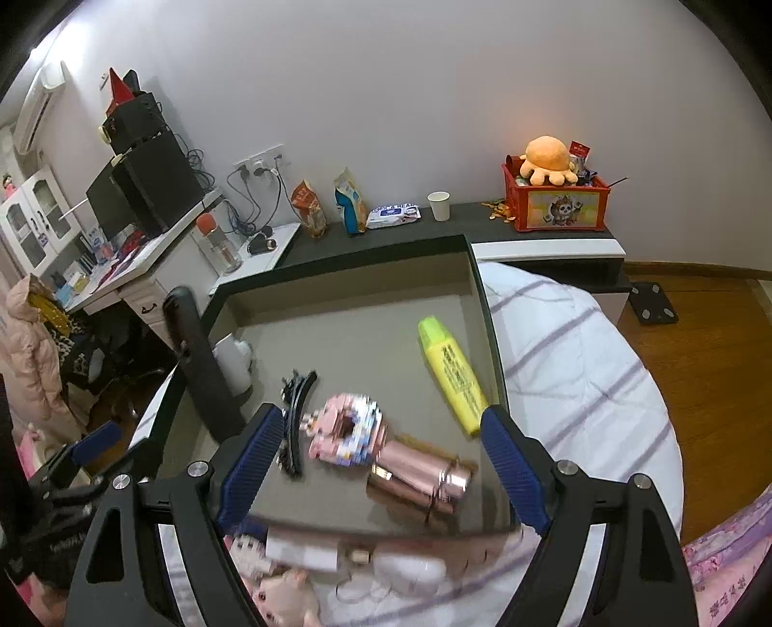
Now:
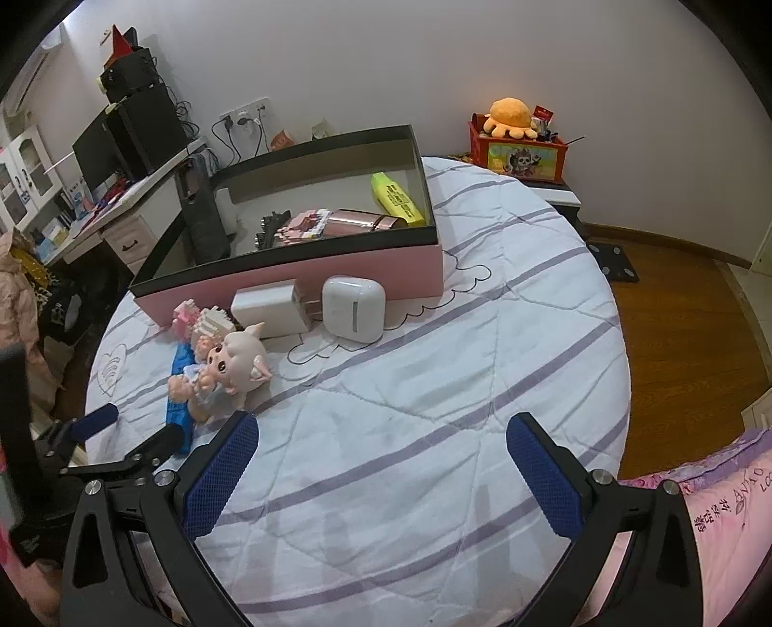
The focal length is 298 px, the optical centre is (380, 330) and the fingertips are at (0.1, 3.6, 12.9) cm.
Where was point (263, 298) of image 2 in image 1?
[303, 559]
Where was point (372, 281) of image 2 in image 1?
[431, 559]
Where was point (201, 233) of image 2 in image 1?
[209, 401]
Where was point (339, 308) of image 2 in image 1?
[394, 579]
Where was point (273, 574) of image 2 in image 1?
out of view
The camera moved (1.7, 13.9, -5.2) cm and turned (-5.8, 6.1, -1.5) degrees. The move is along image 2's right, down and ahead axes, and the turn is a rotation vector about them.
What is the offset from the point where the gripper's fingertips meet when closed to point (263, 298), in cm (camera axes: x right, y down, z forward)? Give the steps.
Same point in image 1: (303, 559)
Lens distortion: too large to triangulate
Depth by eye ≈ 19.0 cm
Right of the camera ≈ -7.9 cm
Down from the camera ≈ -2.2 cm
Offset = (right, down, depth) − fingertips = (-7.9, -2.2, 19.0) − (0.1, 3.6, 12.9) = (-8.0, -5.8, 6.1) cm
Between the fingers? no
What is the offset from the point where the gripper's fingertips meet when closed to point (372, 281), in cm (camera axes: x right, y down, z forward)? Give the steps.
Same point in image 1: (431, 559)
Lens distortion: too large to triangulate
Depth by eye ≈ 18.6 cm
Right of the camera = (x − centre x) × depth / focal length = (372 − 380) × 18.6 / 298 = -0.5 cm
Down from the camera = (y − centre y) × depth / focal length = (281 − 330) × 18.6 / 298 = -3.1 cm
Offset = (right, down, depth) − fingertips = (-0.5, -3.1, 18.6) − (0.1, 3.6, 12.9) = (-0.6, -6.7, 5.7) cm
Between the fingers? no
